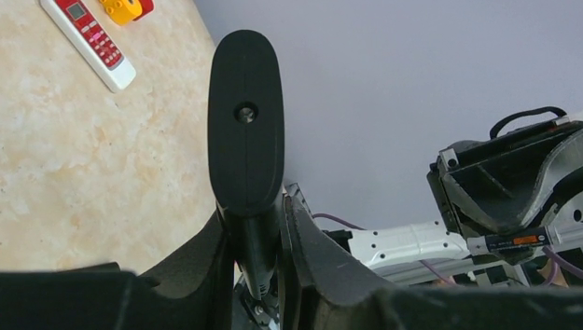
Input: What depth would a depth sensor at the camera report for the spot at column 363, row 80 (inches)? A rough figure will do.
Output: Around 33 inches.
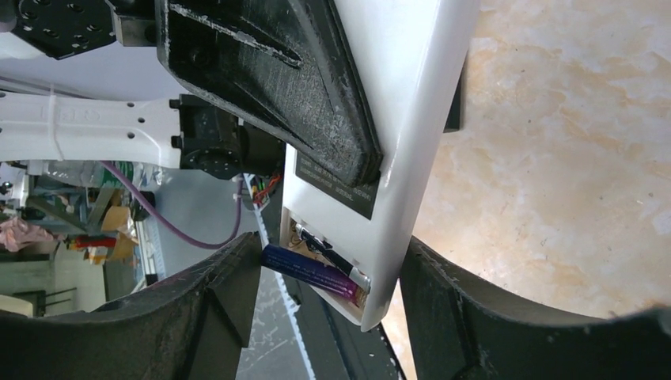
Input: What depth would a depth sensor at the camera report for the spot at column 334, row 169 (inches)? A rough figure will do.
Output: Around 4 inches.
